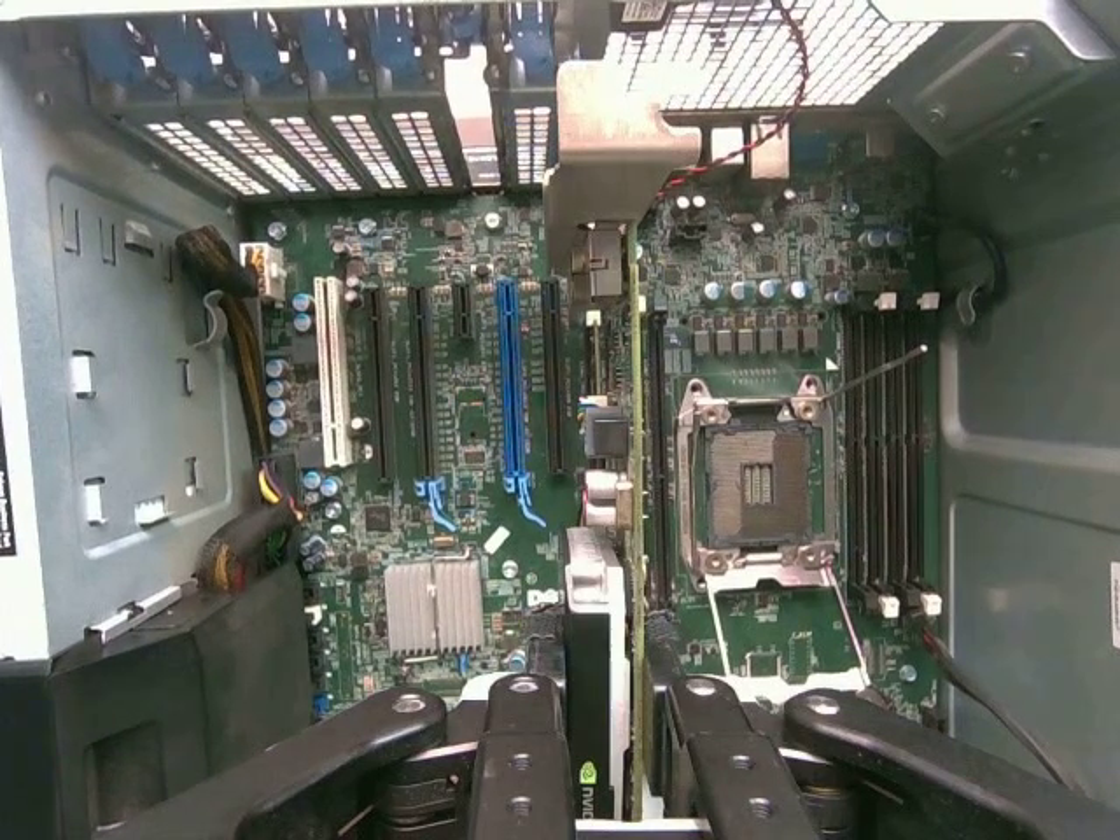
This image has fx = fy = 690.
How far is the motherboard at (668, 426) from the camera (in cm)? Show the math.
Physical size ≈ 31.8 cm
Edges: (269, 429), (934, 425)
Size in pixels = √((934 − 269)² + (429 − 425)²) = 665 px
Distance = focal length × physical size / size in pixels = 690 × 31.8 / 665 = 33.0 cm
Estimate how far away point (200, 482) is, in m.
0.274
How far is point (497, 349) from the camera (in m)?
0.326
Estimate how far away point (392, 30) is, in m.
0.199
